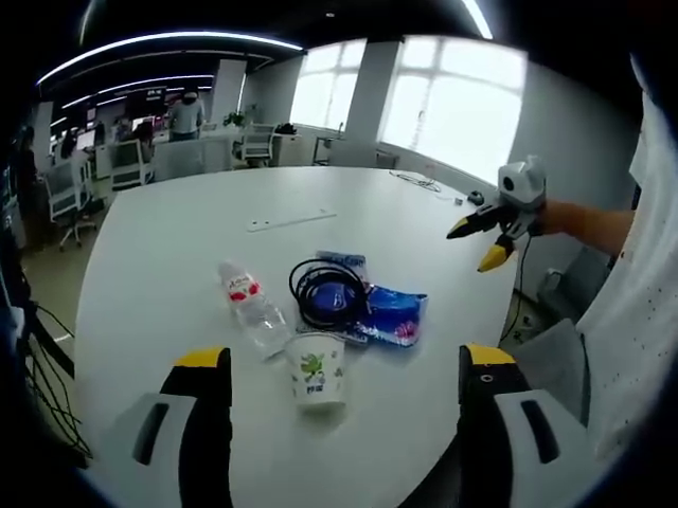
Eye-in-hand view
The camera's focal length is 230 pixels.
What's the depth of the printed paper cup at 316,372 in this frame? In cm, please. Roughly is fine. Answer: around 20cm
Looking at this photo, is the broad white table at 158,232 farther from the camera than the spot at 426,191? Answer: no
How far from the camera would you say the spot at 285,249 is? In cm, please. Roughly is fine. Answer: around 48cm
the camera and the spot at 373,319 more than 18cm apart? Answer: yes
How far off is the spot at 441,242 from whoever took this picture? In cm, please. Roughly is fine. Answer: around 69cm
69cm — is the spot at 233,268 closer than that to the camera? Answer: yes
